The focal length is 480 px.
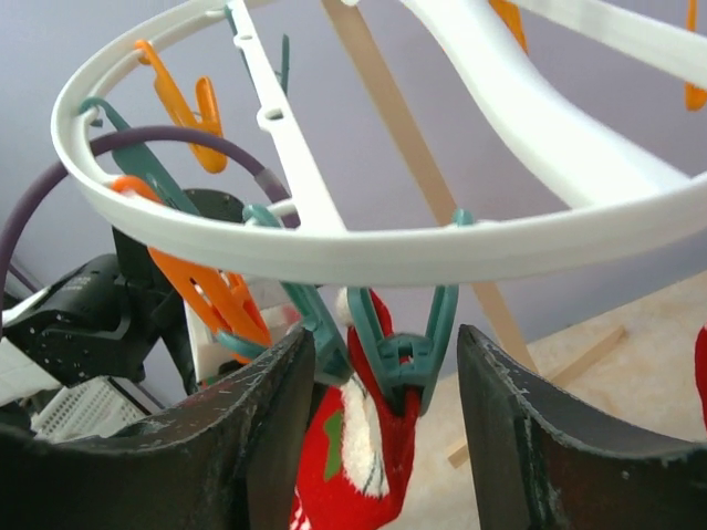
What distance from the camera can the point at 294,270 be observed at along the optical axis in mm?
127

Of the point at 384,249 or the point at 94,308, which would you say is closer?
the point at 384,249

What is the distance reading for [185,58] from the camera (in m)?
0.560

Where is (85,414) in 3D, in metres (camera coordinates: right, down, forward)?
(-0.415, 0.233, 0.779)

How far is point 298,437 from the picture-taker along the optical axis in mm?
119

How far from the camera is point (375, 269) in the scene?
0.120 m

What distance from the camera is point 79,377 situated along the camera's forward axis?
1.067 feet

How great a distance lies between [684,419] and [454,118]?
414 millimetres

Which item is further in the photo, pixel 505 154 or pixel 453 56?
pixel 505 154

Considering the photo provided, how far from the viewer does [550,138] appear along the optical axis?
13.0 centimetres

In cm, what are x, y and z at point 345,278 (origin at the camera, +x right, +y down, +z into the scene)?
(-0.2, 0.3, 12.3)

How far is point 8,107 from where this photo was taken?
1.968 ft

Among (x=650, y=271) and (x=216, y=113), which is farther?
(x=650, y=271)

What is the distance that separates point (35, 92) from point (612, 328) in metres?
0.747

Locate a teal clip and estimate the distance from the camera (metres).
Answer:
(407, 366), 0.144 metres

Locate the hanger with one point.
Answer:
(461,249)

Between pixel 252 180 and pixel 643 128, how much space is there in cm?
49.1

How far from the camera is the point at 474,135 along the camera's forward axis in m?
0.577

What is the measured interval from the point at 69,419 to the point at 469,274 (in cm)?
82.1
